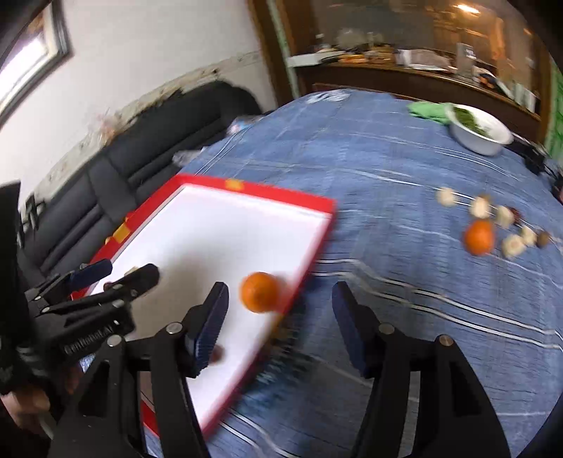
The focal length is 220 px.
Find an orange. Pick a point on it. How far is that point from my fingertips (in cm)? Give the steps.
Where the fingertips would meet: pixel (280, 292), depth ≈ 12.9 cm
Orange: pixel (259, 291), depth ≈ 15.0 cm
Ahead = object depth - fingertip depth = 15.0 - 12.9 = 2.1 cm
Right of the fingertips ≈ -1.5 cm
Down from the fingertips ≈ 0.6 cm
Straight-line distance = √(ahead² + right² + down²) = √(2.1² + (-1.5)² + 0.6²) = 2.6 cm
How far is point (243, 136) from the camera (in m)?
0.417
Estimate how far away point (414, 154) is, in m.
0.268
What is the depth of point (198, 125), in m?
0.992
